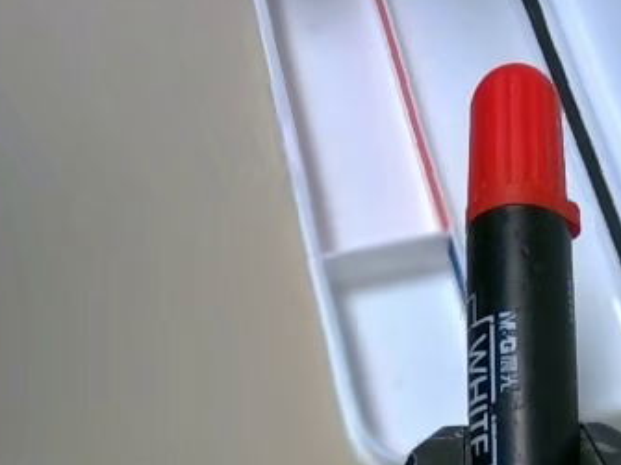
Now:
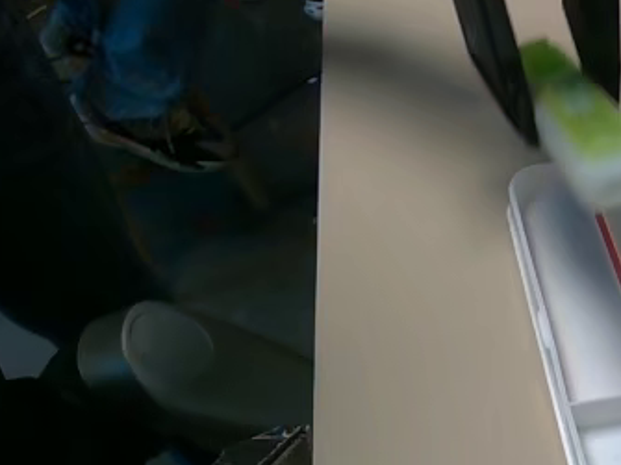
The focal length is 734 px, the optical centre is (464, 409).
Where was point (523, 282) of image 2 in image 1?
[266, 75]
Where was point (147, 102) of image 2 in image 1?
out of view
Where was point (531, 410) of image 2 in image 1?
[276, 262]
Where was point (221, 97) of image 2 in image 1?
out of view
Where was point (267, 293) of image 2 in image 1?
hidden
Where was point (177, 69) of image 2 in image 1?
out of view
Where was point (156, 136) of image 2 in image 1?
out of view
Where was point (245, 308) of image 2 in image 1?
hidden
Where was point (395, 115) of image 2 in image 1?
out of view
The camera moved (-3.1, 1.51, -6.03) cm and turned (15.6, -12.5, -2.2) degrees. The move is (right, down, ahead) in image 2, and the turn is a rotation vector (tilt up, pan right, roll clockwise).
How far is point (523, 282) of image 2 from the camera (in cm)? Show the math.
In image 1: (266, 75)
Lens distortion: small
With the camera's turn undone = (266, 75) rotated by (-15.6, 12.5, 2.2) degrees = (448, 298)
Disparity in x = 448 − 523 = -75 px
Pixels from centre = 448 − 464 = -16 px
Depth = (focal length × move right − pixels from centre × move ahead) ÷ disparity = (734 × (-3.1) − (-16) × (-6.03)) ÷ (-75) = (-2275.4 − 96.48) ÷ (-75) = -2371.88 ÷ (-75) = 31.6 cm
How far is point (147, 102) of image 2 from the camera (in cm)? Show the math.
In image 1: out of view, so can't triangulate
Depth by eye ≈ 125.1 cm
